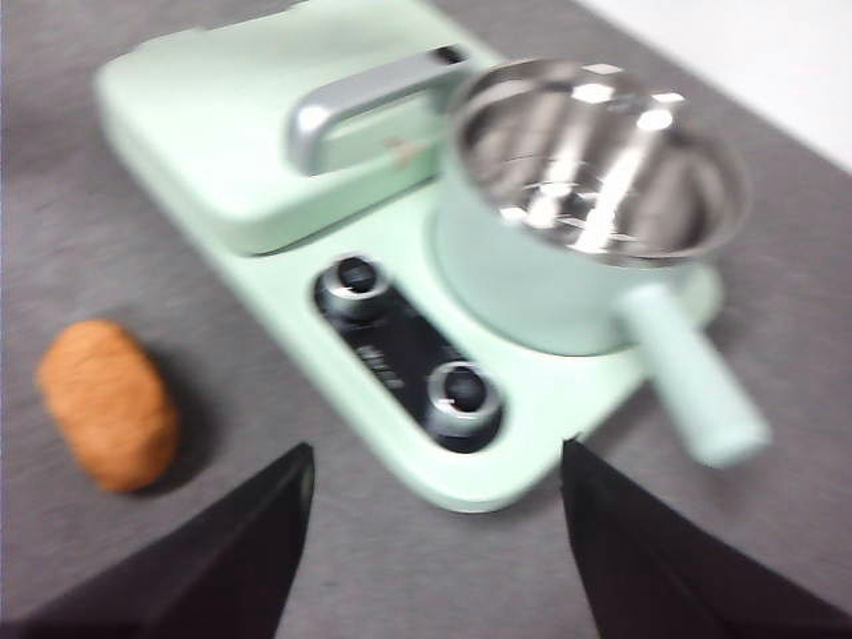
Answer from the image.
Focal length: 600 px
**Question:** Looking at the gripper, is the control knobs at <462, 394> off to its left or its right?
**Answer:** right

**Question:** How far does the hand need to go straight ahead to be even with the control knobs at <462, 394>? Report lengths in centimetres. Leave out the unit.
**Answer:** 15.5

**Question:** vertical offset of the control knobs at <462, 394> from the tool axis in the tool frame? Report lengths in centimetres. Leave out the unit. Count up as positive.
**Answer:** -6.9

